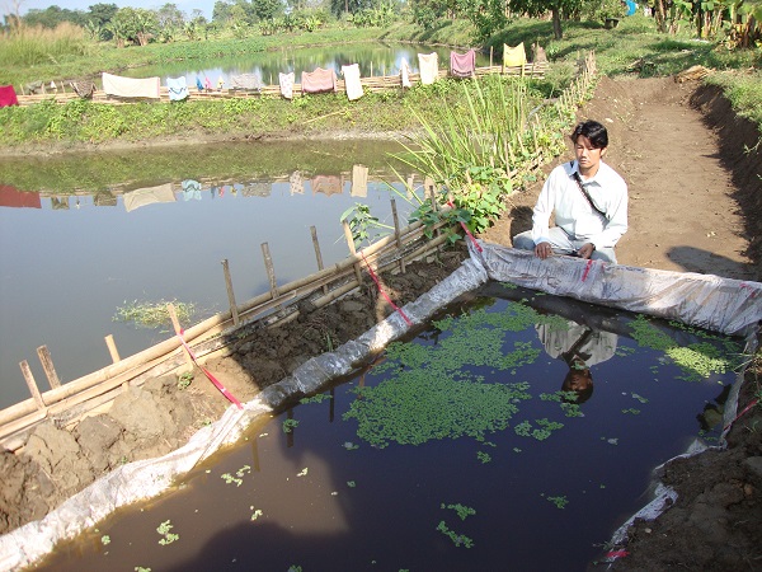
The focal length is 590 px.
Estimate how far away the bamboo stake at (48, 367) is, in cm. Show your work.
Opposite edges: (40, 345), (56, 388)
Physical size ≈ 26.8 cm
Size in the image = √((56 − 40)² + (388 − 345)²) = 46 px
Depth = focal length × physical size / size in the image = 590 × 26.8 / 46 = 343.7 cm
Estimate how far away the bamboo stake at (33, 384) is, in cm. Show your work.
Opposite edges: (22, 360), (41, 408)
Physical size ≈ 29.8 cm
Size in the image = √((41 − 22)² + (408 − 360)²) = 52 px
Depth = focal length × physical size / size in the image = 590 × 29.8 / 52 = 338.1 cm
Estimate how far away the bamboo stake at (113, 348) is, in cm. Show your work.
Opposite edges: (107, 335), (117, 362)
Physical size ≈ 18.8 cm
Size in the image = √((117 − 107)² + (362 − 335)²) = 29 px
Depth = focal length × physical size / size in the image = 590 × 18.8 / 29 = 382.5 cm
